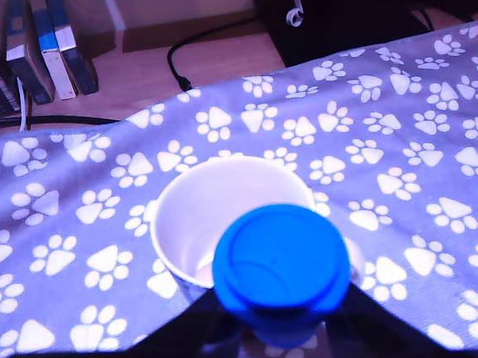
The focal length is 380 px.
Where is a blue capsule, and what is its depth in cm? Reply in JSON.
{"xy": [281, 269], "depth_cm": 9.1}
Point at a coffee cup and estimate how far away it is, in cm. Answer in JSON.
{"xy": [222, 215], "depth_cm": 23.2}
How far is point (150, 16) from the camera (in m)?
0.488
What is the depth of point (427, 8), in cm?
49.7
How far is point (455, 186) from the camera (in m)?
0.296
